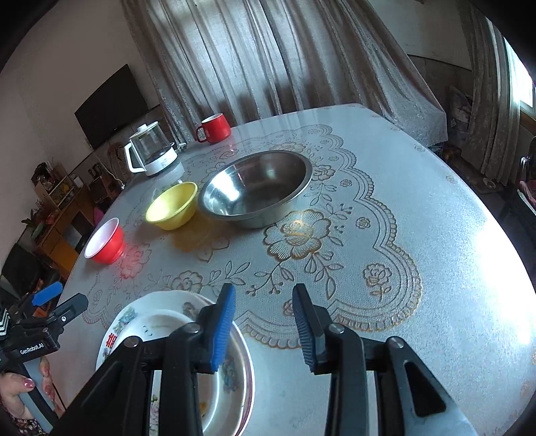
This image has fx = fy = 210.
- In this image, which is closer: the white plate at pixel column 157, row 312 or the steel bowl at pixel column 257, row 188? Use a full sentence.
- Of the white plate at pixel column 157, row 312 and the steel bowl at pixel column 257, row 188, the lower depth value goes to the white plate.
- The steel bowl at pixel column 257, row 188 width in inches? Use a full sentence.
- The steel bowl at pixel column 257, row 188 has a width of 6.4 inches.
